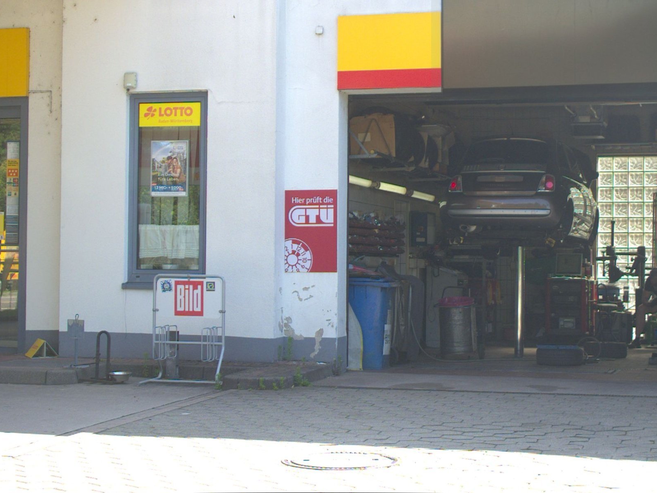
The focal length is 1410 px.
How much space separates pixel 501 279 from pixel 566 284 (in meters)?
1.01

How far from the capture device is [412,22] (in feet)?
49.8

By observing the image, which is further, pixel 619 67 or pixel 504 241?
pixel 504 241

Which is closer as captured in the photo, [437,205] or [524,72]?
[524,72]

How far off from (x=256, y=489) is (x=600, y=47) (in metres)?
7.83

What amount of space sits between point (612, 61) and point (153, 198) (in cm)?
535

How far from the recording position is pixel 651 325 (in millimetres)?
21126

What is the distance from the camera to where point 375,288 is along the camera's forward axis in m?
16.1

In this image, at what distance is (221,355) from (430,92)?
3.60m

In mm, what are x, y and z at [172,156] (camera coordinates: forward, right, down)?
(15753, -1745, -1001)

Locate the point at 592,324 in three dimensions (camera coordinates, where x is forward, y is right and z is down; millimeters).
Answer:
(22302, 4177, 1228)

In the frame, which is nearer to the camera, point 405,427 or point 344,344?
point 405,427

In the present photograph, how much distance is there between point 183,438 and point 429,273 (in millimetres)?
10057

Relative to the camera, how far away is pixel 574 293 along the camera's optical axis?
73.4ft

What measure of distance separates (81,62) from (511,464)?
8587 mm

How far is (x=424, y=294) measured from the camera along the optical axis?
17.0m

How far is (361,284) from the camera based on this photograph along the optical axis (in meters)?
15.9

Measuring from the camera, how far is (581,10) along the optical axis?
48.2 ft

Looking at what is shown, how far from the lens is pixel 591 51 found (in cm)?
1460

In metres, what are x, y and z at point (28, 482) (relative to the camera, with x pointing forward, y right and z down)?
(8.75, -1.87, 1.46)

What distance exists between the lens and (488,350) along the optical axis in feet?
58.7

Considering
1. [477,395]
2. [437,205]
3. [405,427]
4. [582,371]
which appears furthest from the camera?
[437,205]

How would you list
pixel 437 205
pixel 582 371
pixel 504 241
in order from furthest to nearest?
pixel 437 205
pixel 504 241
pixel 582 371
